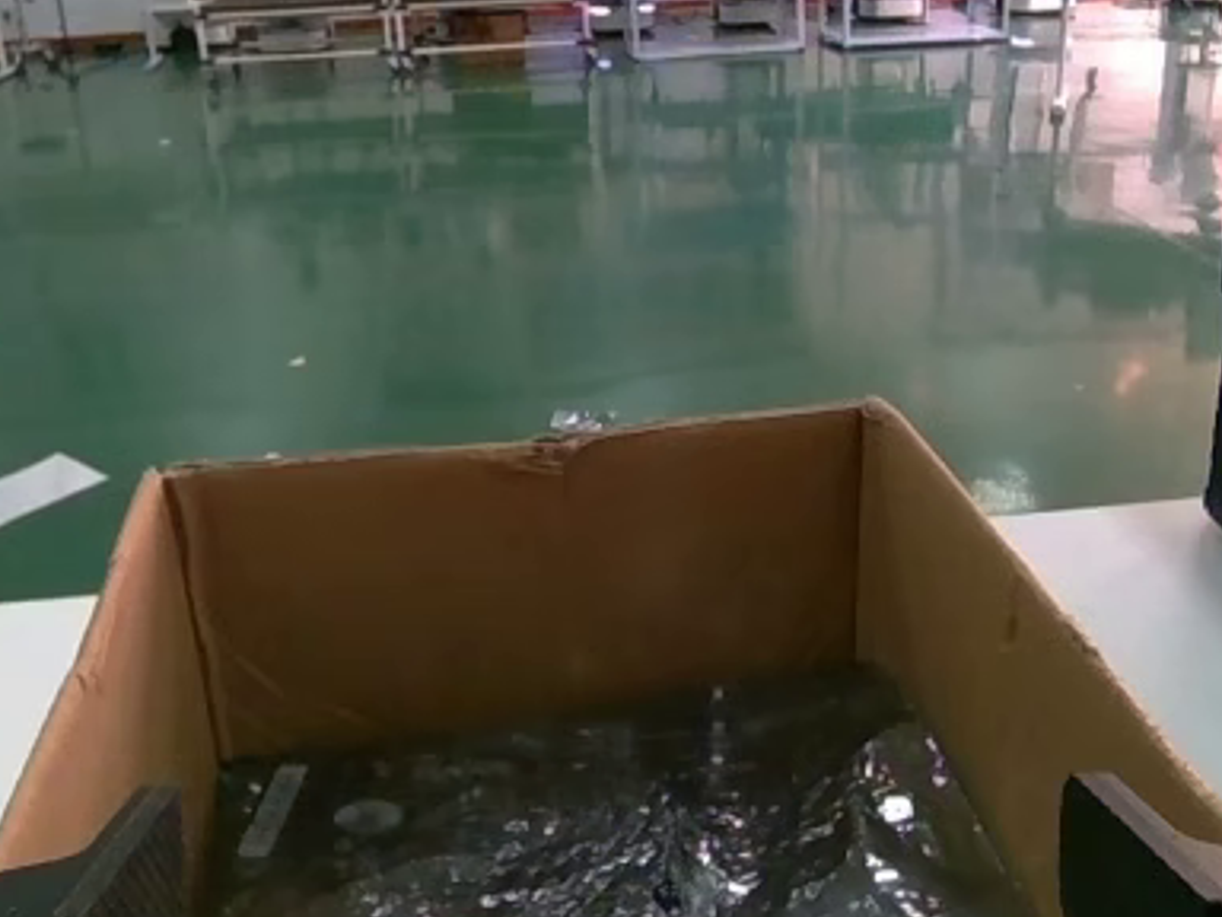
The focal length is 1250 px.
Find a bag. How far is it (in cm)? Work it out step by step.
Location: (622, 874)
Edge pixels: (216, 869), (989, 858)
Size in pixels = √((989 - 216)² + (869 - 858)²) = 773 px
Actual size ≈ 23.7 cm
Depth = focal length · actual size / size in pixels = 1250 · 23.7 / 773 = 38.3 cm
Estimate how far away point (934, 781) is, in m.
0.38
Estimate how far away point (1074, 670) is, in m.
0.29
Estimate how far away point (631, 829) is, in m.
0.40
